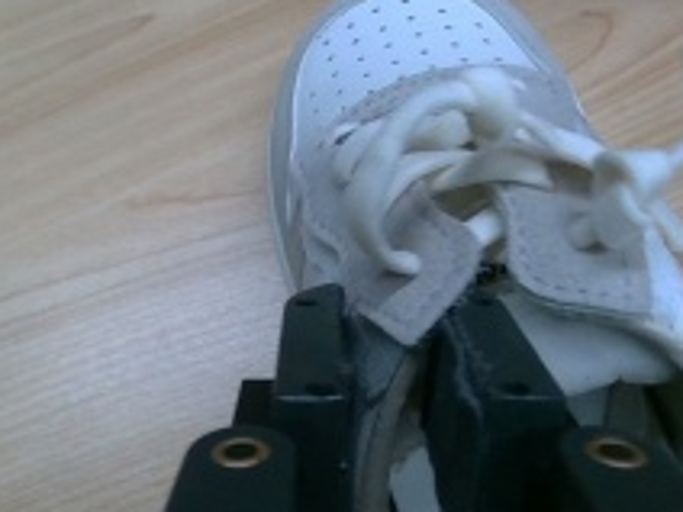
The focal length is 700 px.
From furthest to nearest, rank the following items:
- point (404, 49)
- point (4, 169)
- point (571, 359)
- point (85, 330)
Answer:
point (4, 169)
point (85, 330)
point (404, 49)
point (571, 359)

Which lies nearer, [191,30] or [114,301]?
[114,301]

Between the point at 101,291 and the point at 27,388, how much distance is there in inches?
1.17

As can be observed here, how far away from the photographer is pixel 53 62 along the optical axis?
0.206m

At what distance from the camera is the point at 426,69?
140 millimetres

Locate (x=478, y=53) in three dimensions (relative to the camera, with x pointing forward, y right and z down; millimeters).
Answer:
(147, 28, -41)

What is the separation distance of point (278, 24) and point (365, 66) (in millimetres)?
73

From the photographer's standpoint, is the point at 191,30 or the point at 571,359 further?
the point at 191,30

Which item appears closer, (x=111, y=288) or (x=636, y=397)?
(x=636, y=397)

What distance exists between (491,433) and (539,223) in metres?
0.031

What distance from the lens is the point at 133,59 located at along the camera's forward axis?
0.204 metres

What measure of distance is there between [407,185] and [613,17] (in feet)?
0.427

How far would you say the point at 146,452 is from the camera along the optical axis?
6.31 inches

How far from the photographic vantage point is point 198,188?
7.33 inches

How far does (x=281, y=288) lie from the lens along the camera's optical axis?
0.570 ft

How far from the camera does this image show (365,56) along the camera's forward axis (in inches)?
5.69

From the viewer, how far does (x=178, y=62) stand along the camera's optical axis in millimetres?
203

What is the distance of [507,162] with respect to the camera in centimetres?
9.8

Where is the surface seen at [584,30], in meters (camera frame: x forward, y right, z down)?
(0.197, 0.066, -0.061)

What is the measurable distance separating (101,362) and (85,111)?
0.074m

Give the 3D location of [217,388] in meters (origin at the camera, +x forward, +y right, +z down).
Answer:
(0.165, -0.030, 0.032)

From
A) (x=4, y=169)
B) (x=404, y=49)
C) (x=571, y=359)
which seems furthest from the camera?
(x=4, y=169)

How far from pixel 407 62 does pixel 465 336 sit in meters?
0.073
